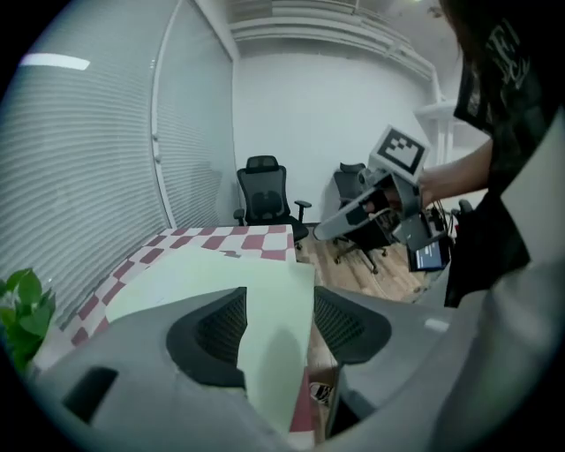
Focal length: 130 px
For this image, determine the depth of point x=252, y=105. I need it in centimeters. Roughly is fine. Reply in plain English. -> The distance between the lens and point x=252, y=105 is 131 centimeters.
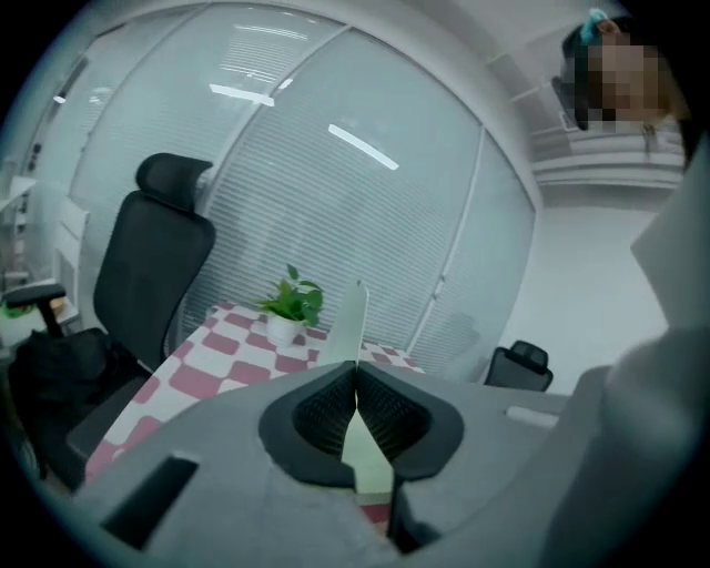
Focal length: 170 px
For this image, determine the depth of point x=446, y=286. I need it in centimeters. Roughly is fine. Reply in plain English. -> The distance between the lens and point x=446, y=286 is 87 centimeters.
